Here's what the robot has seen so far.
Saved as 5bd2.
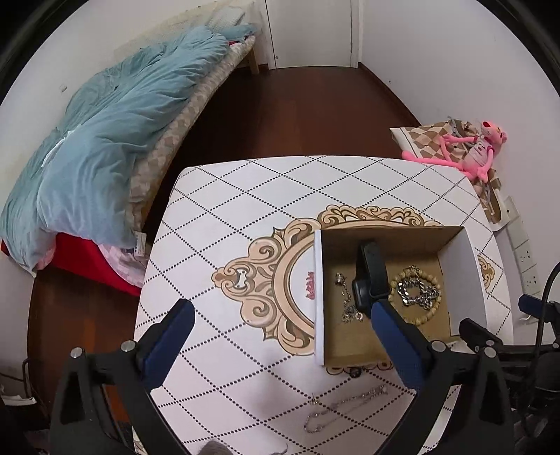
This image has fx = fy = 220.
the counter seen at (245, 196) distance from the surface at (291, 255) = 0.121 m
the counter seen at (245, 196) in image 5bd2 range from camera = 0.318 m
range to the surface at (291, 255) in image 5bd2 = 0.265 m
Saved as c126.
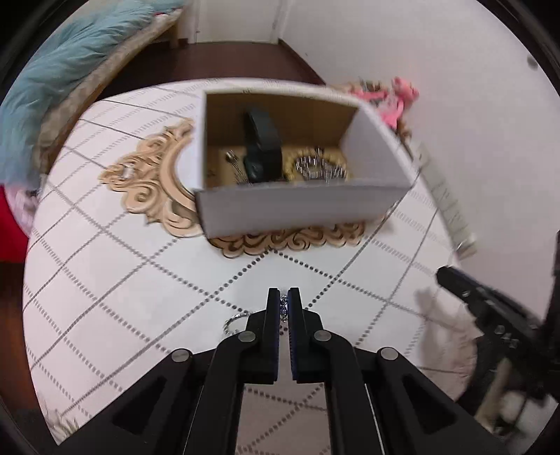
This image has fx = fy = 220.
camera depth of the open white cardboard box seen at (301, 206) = 0.159 m
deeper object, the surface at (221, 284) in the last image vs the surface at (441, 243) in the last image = the surface at (441, 243) in the last image
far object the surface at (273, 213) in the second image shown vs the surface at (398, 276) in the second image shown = the surface at (398, 276) in the second image shown
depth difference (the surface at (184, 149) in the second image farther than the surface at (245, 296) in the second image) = 0.046 m
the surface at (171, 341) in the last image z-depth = 0.136 m
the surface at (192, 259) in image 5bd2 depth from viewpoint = 0.276 m
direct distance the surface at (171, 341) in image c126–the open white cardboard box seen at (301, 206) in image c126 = 0.144 m
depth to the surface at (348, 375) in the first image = 0.189 m
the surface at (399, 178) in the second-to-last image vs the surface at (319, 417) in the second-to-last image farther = the surface at (399, 178) in the second-to-last image
